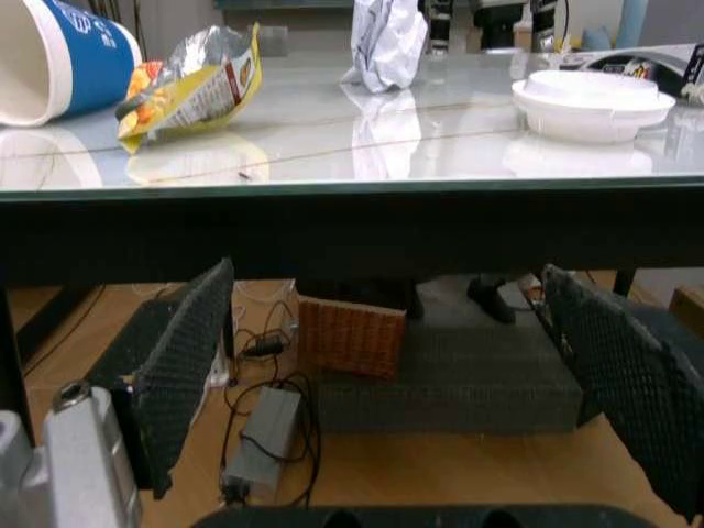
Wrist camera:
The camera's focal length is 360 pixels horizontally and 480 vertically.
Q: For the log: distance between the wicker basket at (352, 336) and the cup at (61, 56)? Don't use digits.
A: Thirty-two inches.
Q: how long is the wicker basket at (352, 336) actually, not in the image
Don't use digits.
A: Eleven inches.
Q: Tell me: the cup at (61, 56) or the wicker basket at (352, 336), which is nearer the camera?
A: The cup.
